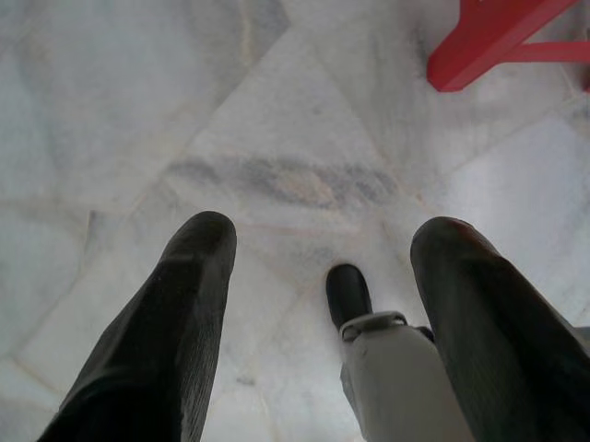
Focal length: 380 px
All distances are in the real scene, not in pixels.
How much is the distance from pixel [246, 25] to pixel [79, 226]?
481 mm
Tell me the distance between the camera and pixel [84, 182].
695 mm
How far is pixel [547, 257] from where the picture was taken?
673 mm
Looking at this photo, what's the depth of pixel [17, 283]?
680 mm
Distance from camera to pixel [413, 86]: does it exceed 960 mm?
No
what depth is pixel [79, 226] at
688 mm
